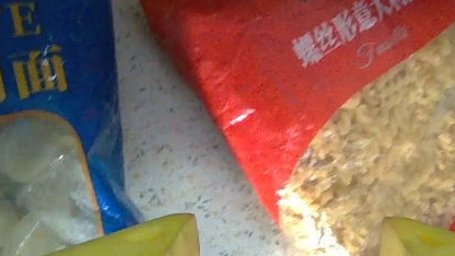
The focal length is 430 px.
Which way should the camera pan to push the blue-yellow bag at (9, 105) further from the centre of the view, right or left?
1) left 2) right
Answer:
2
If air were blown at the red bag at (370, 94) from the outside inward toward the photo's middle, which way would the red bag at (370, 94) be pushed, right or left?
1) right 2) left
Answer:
2
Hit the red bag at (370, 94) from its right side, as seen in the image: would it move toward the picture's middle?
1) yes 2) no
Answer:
1
